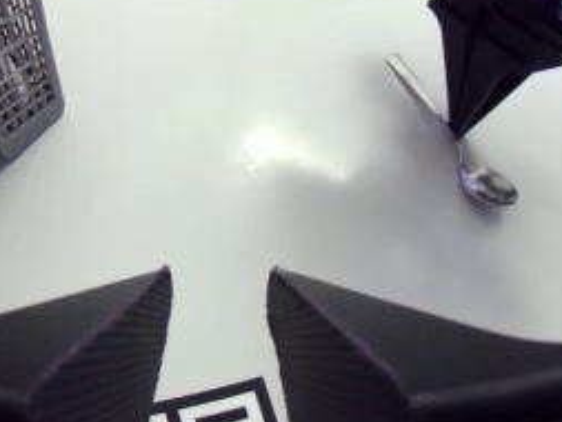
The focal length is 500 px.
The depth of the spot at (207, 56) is 12 inches.
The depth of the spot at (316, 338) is 3 inches.
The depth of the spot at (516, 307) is 10 inches.
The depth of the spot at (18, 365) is 2 inches.
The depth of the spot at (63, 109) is 10 inches.
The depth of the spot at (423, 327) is 3 inches.
